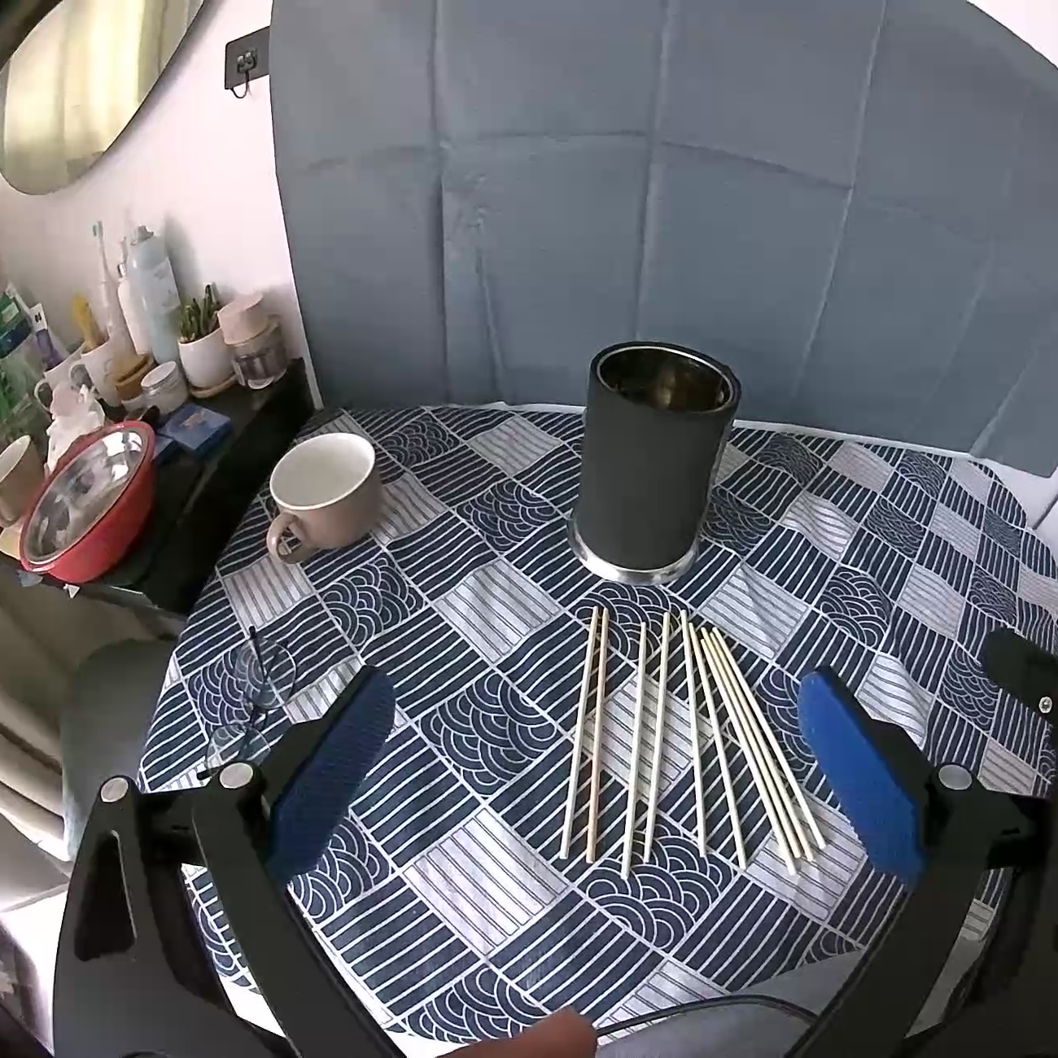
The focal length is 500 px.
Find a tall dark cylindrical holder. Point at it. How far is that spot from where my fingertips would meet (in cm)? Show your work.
Where the fingertips would meet: at (592, 661), depth: about 13.1 cm
Tall dark cylindrical holder: at (656, 512), depth: about 36.9 cm
Forward = object depth - fingertip depth = 36.9 - 13.1 = 23.8 cm
Right of the fingertips: about 4.7 cm
Down from the fingertips: about -4.9 cm
Distance = sqrt(forward^2 + right^2 + down^2) = sqrt(23.8^2 + 4.7^2 + (-4.9)^2) = 24.7 cm
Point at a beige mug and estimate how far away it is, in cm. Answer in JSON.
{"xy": [339, 468], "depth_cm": 41.2}
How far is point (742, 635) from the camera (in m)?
0.388
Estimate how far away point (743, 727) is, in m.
0.329
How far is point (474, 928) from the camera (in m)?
0.222
